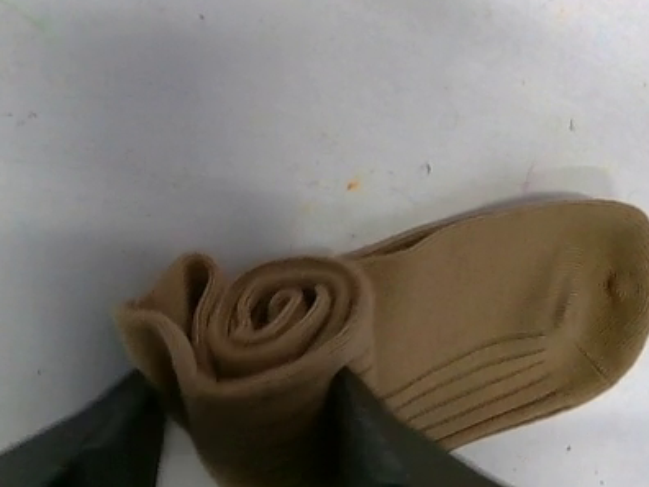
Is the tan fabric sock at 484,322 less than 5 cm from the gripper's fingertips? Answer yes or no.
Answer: No
